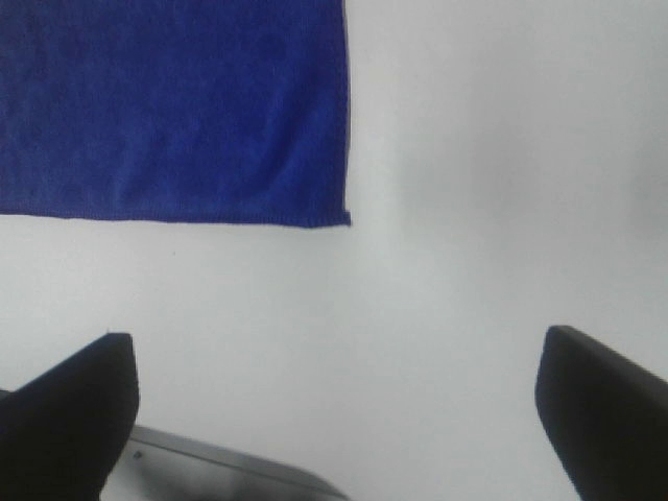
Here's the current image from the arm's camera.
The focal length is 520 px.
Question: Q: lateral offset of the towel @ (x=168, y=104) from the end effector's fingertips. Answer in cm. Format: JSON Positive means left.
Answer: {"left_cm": 6.9}

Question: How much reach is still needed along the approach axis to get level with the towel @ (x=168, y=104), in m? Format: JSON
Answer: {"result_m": 0.132}

